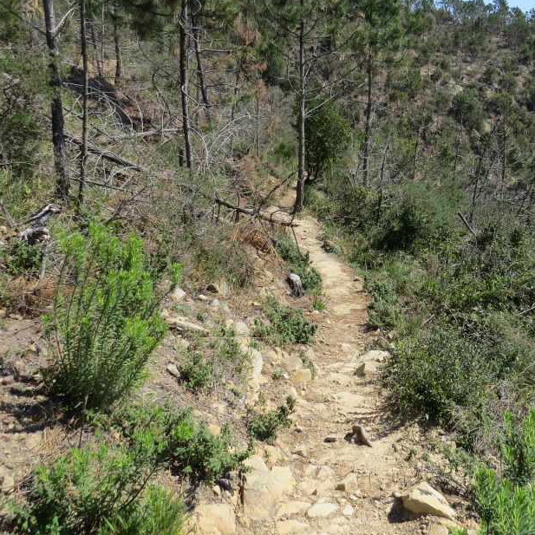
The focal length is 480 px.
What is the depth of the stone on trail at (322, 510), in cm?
312.5
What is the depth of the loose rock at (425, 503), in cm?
306.4
